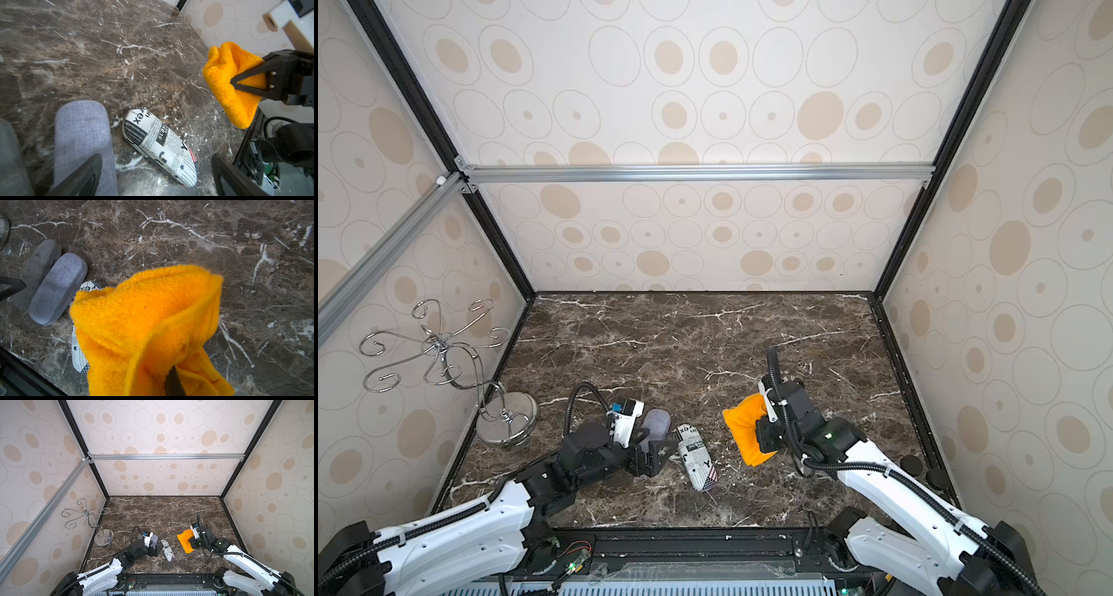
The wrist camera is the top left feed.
| measured fingertip distance to the grey-blue case at (81, 132) | 10 cm. |
